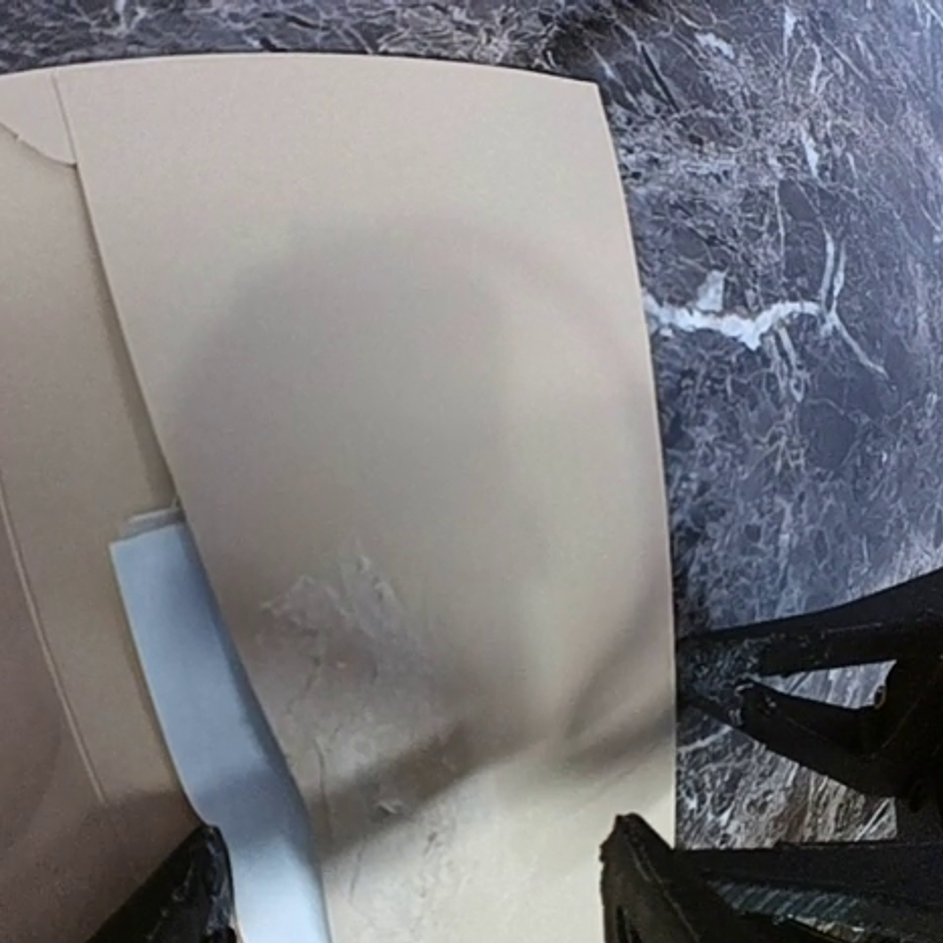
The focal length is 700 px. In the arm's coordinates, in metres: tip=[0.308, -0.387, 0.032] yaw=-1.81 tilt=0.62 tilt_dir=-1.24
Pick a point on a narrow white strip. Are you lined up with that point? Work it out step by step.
Narrow white strip: pixel (209, 739)
Going straight down, the gripper lands at: (380, 819)
Gap right in the image ≈ -0.024 m
Gap up in the image ≈ 0.019 m
Image right, in the arm's axes = (cos(yaw), sin(yaw)) = (cos(-1.81), sin(-1.81)) = (-0.237, -0.972)
Image up, in the arm's axes = (-sin(yaw), cos(yaw)) = (0.972, -0.237)
Move = gap right · image right + gap up · image up = -0.024 · (-0.237, -0.972) + 0.019 · (0.972, -0.237) = (0.024, 0.019) m
Goal = tip + move = (0.308, -0.387) + (0.024, 0.019) = (0.332, -0.368) m
Length of the move = √(0.024² + 0.019²) = 0.031 m
Lined up (within 0.02 m)? 0.031 ≥ 0.02, so no
